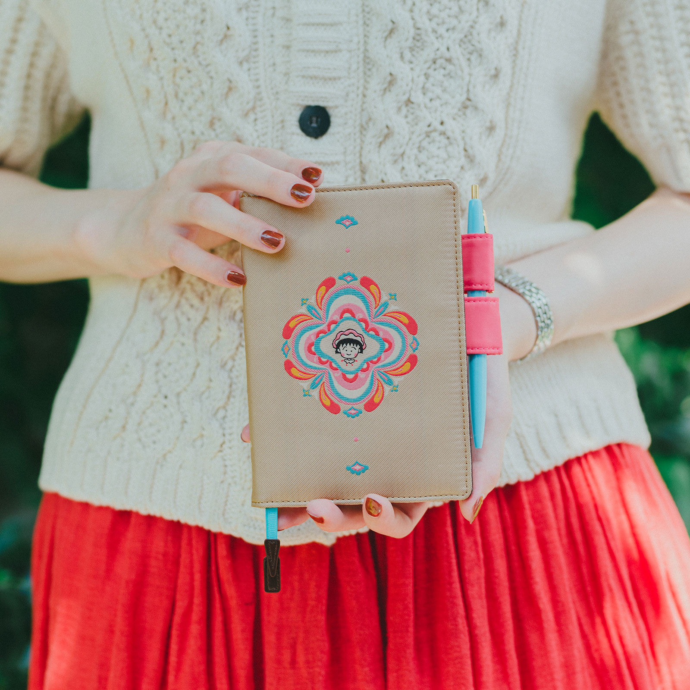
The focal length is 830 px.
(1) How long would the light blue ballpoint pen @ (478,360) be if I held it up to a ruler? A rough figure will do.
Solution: 13 centimeters.
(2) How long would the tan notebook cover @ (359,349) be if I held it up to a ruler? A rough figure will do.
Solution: 15 centimeters.
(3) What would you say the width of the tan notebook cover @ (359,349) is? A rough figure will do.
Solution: 11 centimeters.
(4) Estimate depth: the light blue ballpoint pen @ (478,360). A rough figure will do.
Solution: 41 centimeters.
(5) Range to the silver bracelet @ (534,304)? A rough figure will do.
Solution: 47 centimeters.
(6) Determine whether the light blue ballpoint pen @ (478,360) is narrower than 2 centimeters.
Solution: Yes.
